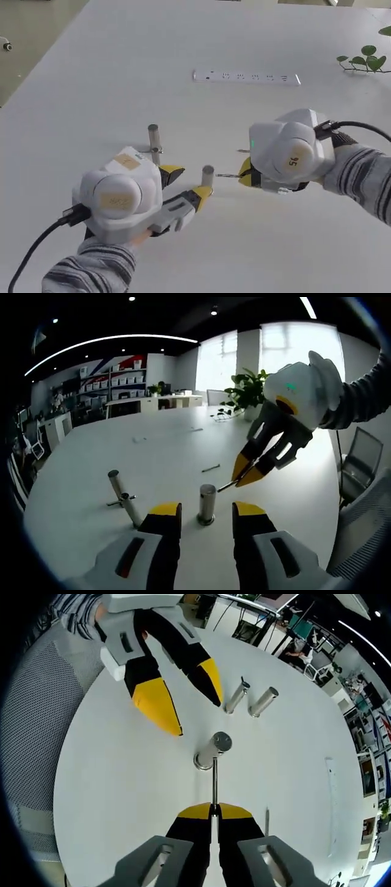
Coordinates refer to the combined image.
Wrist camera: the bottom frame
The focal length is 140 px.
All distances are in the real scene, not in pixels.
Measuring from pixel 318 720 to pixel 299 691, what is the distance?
11.7 cm

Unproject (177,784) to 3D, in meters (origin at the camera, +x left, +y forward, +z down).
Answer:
(0.022, 0.157, 0.052)

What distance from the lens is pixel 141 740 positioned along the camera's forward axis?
17.0 centimetres

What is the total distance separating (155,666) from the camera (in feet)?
0.288

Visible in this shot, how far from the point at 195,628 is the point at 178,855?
21.58 inches

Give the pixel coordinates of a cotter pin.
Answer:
[214, 782]

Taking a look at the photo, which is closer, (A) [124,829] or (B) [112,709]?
(A) [124,829]

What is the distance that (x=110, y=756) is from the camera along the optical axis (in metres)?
0.151

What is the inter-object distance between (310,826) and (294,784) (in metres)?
0.112

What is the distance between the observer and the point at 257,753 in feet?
0.659

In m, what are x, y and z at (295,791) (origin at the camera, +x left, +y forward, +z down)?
(-0.176, 0.187, 0.091)

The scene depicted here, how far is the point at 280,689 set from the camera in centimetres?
30.6

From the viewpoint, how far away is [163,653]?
0.258m

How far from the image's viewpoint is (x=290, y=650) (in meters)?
1.416

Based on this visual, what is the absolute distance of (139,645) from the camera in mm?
81

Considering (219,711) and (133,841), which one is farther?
(219,711)

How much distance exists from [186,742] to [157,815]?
99mm

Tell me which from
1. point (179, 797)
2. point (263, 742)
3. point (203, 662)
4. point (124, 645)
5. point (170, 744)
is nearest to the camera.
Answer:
point (124, 645)
